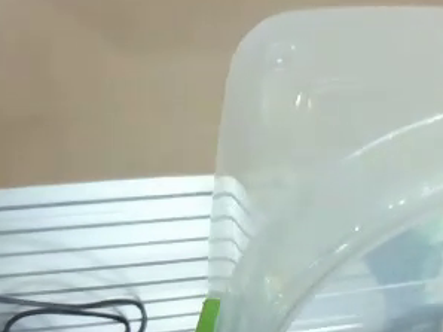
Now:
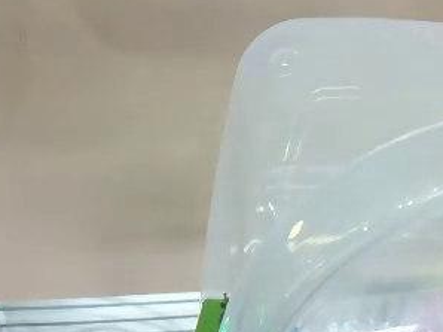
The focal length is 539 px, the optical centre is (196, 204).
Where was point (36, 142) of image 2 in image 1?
out of view
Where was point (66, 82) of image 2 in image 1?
out of view
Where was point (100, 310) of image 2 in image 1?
[33, 258]
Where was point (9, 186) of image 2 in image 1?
out of view
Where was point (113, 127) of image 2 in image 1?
out of view
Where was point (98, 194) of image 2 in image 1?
out of view
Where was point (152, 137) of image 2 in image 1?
out of view
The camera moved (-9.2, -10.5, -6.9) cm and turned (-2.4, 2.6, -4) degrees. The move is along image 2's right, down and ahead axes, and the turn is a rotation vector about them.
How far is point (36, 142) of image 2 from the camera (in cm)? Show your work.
In image 1: out of view, so can't triangulate
Depth by eye ≈ 31.3 cm
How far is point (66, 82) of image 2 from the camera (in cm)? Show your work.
In image 1: out of view, so can't triangulate
Depth by eye ≈ 29.4 cm
